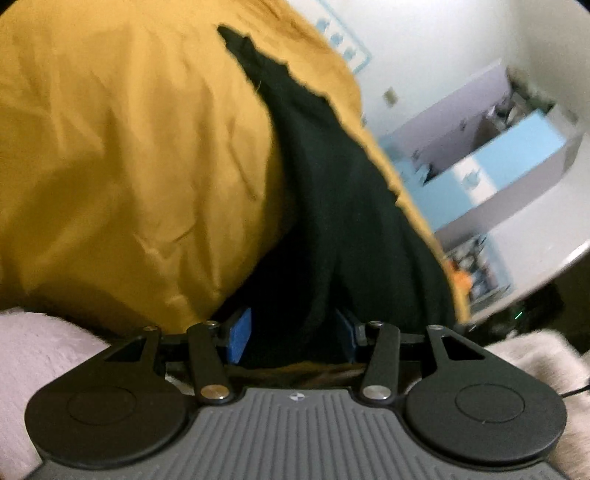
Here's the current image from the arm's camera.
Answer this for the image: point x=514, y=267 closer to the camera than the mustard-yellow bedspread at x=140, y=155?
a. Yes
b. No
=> b
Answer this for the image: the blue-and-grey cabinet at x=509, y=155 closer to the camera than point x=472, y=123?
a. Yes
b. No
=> a
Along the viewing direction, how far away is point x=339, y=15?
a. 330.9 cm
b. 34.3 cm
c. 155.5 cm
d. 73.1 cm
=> c
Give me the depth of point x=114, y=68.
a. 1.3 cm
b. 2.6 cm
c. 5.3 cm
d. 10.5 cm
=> d
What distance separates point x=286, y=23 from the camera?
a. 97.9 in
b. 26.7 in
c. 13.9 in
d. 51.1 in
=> d
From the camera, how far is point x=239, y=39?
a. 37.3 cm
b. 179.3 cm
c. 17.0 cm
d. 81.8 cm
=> a
